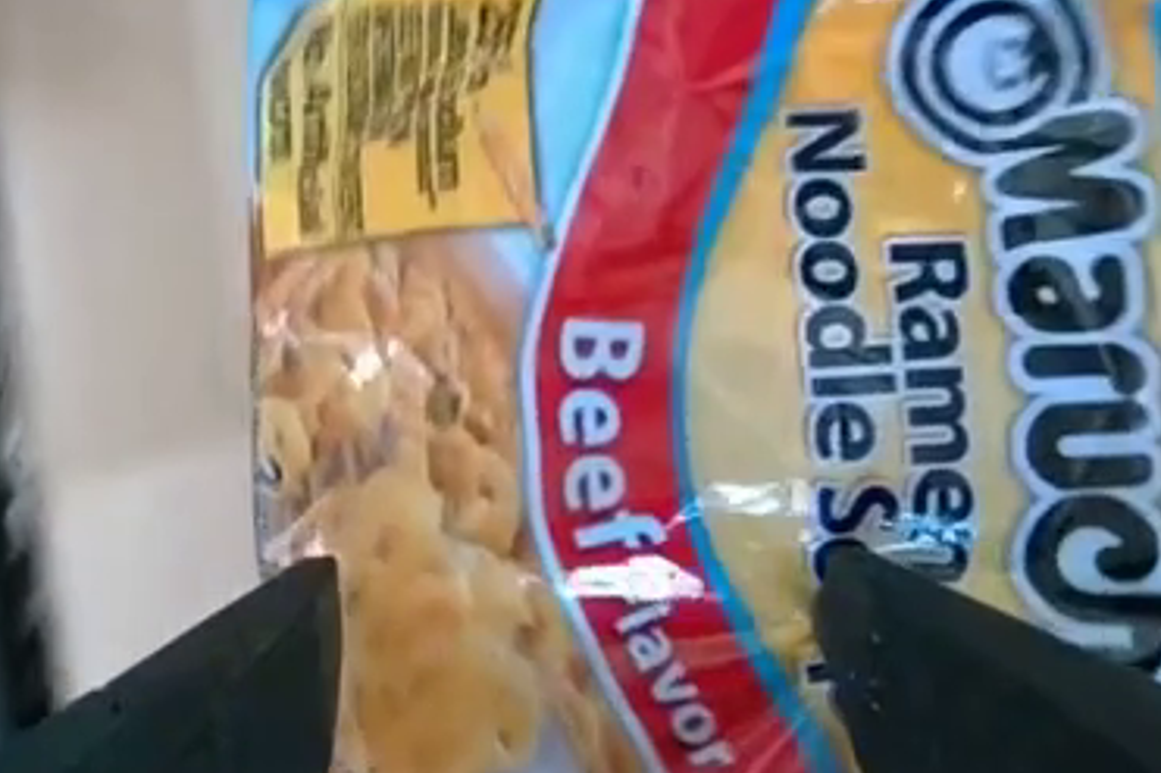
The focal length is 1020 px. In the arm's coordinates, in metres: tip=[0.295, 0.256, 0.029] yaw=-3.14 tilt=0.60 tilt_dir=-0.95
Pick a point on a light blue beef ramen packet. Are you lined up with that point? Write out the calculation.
Light blue beef ramen packet: at (758, 364)
Spot straight below the gripper: (600, 601)
Gap right in the picture ≈ 0.018 m
Gap up in the picture ≈ 0.023 m
Picture right, in the arm's axes = (cos(yaw), sin(yaw)) = (cos(-3.14), sin(-3.14)) = (-1.000, -0.002)
Picture up, in the arm's axes = (-sin(yaw), cos(yaw)) = (0.002, -1.000)
Move = gap right × picture right + gap up × picture up = 0.018 × (-1.000, -0.002) + 0.023 × (0.002, -1.000) = (-0.018, -0.023) m
Target = tip + move = (0.295, 0.256) + (-0.018, -0.023) = (0.277, 0.233) m
Length of the move = √((-0.018)² + (-0.023)²) = 0.029 m
Lined up (within 0.02 m)? 0.029 ≥ 0.02, so no
